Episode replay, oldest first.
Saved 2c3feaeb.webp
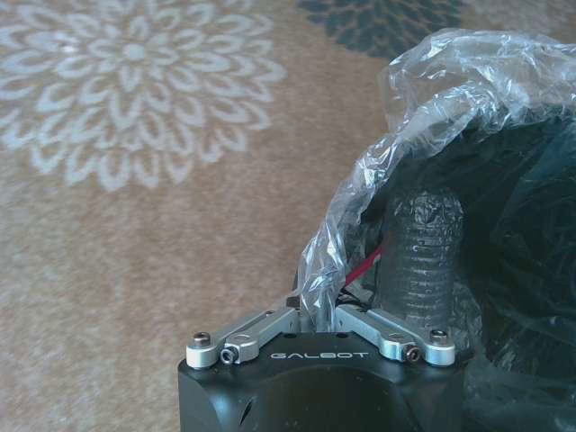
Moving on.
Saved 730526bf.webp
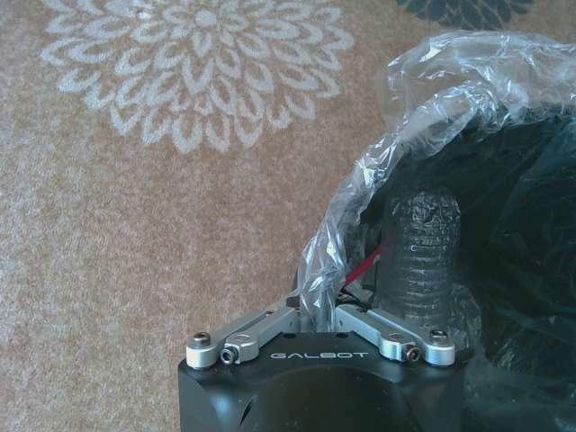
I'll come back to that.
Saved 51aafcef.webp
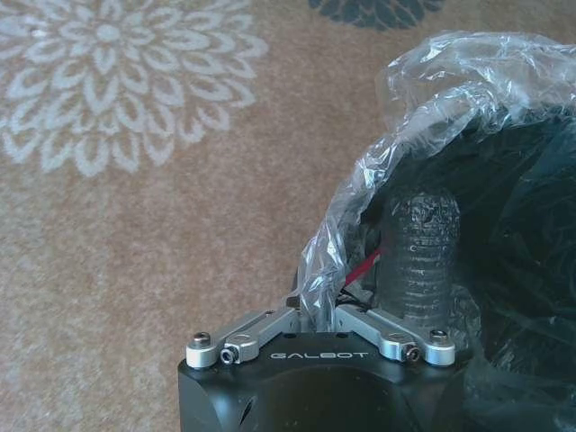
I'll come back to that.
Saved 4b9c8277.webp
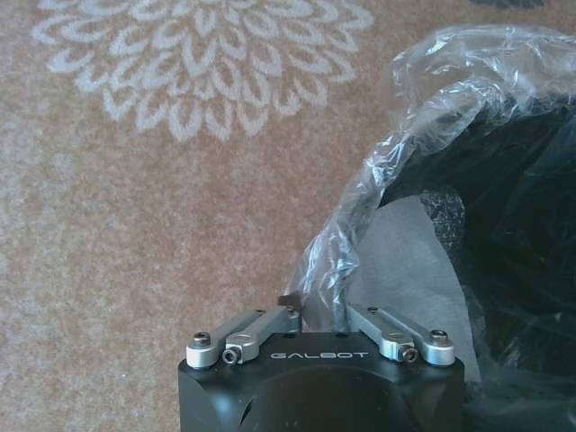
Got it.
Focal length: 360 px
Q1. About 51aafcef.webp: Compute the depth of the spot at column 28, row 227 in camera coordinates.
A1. Approximately 408 mm

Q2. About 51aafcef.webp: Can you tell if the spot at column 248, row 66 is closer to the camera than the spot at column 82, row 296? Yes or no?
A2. No

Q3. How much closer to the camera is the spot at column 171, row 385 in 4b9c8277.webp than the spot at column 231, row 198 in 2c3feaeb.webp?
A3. 131 mm

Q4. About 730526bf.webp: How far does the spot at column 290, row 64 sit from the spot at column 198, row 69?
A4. Approximately 134 mm

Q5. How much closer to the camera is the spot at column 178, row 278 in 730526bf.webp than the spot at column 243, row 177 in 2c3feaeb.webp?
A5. 79 mm

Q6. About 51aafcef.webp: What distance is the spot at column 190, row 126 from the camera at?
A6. Approximately 482 mm

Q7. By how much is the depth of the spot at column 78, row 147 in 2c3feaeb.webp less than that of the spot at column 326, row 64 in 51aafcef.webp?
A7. 89 mm

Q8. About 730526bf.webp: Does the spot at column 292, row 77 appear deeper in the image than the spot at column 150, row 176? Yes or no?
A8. Yes

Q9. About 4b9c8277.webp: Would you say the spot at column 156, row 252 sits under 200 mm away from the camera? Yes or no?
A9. No

